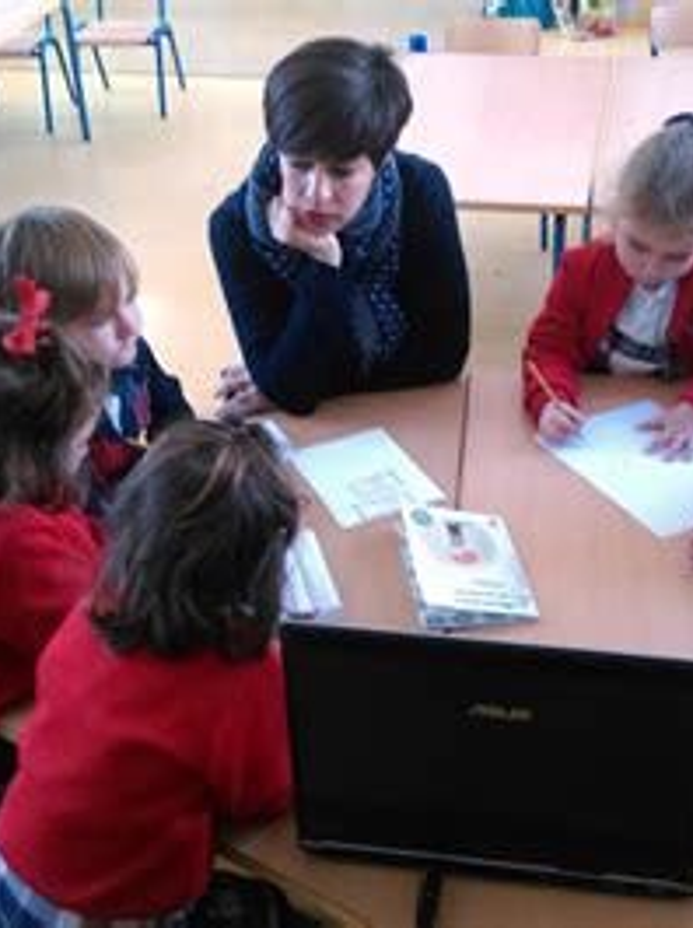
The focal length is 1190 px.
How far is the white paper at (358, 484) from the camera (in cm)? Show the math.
Edges: (288, 453), (445, 498)
Actual span: about 25.4 cm
Span in the image = sqrt((445 - 288)^2 + (498 - 453)^2) = 163 px
Depth = focal length * actual span / span in the image = 1190 * 25.4 / 163 = 185.4 cm
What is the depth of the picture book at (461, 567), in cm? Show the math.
Edges: (403, 511), (538, 617)
Actual span: about 23.1 cm
Span in the image = sqrt((538 - 403)^2 + (617 - 511)^2) = 172 px
Depth = focal length * actual span / span in the image = 1190 * 23.1 / 172 = 159.8 cm
